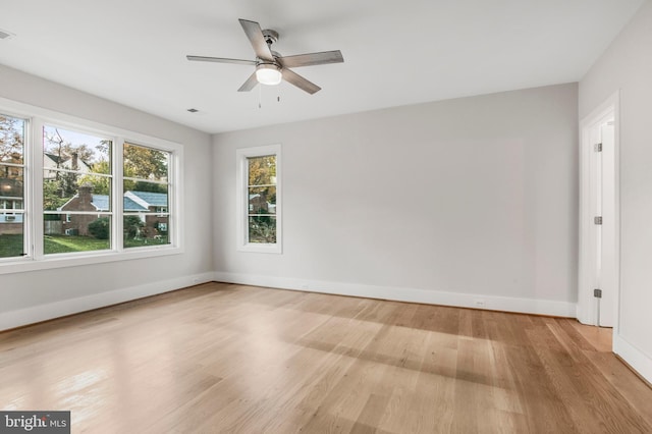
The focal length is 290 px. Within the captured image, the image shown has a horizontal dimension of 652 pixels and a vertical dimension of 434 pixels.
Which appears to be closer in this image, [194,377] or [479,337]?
[194,377]

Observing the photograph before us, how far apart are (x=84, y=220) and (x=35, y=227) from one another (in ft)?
1.94

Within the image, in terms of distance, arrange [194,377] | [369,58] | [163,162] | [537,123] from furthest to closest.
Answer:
1. [163,162]
2. [537,123]
3. [369,58]
4. [194,377]

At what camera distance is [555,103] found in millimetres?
3662

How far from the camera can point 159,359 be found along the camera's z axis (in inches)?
102

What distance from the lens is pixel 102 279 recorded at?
13.4ft

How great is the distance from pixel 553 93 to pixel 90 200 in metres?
6.32

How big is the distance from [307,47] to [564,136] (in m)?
3.31

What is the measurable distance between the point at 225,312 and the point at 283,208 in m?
2.05

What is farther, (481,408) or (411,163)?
(411,163)

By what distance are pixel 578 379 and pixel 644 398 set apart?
0.34 metres

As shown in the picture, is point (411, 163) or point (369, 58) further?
point (411, 163)

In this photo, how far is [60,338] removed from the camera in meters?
3.02

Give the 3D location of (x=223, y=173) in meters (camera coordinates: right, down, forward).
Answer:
(-2.04, -0.86, 5.82)

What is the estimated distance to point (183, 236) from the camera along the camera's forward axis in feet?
17.5

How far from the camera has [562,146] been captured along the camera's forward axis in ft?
11.9

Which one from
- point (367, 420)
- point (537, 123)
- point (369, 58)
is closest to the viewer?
point (367, 420)

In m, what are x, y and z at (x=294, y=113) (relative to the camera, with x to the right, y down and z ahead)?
(-0.50, -1.67, 4.73)

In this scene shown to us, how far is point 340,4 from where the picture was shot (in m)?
2.27

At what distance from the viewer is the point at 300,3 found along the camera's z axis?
226cm

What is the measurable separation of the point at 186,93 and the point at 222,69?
3.10ft

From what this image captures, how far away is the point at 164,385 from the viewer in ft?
7.13

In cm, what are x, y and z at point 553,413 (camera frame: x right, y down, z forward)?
(145, 125, 186)
